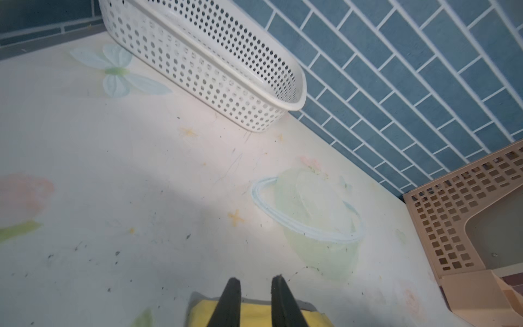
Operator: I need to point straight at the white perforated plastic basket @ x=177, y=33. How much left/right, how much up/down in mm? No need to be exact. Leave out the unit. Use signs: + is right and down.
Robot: [-102, -132]
